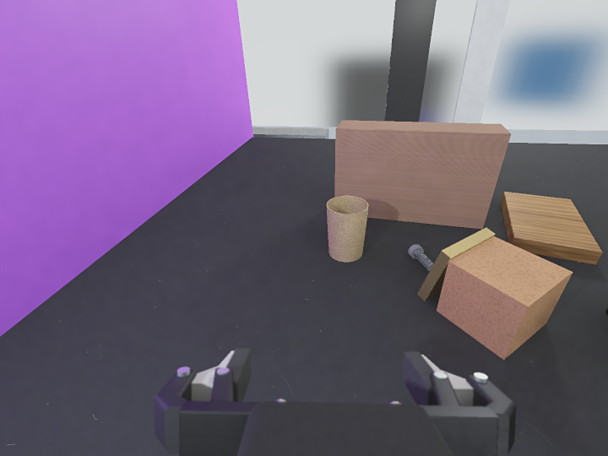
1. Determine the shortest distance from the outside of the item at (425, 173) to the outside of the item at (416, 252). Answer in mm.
87 millimeters
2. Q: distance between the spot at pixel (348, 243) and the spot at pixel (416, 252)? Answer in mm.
95 millimeters
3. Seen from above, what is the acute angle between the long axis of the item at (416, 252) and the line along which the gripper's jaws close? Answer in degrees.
75 deg
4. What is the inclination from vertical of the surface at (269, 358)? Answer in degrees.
90 deg
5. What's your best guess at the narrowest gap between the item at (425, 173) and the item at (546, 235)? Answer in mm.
32 millimeters
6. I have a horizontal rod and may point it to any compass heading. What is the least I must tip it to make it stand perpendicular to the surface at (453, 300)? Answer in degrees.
0 deg
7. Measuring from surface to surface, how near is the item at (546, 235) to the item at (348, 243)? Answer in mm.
204 millimeters
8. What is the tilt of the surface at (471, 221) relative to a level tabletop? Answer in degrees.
90 deg
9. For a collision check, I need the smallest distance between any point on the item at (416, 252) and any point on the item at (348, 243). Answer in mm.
61 millimeters
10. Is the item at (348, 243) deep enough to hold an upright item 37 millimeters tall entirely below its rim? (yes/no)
yes
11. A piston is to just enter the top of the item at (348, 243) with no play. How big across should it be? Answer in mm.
52 millimeters
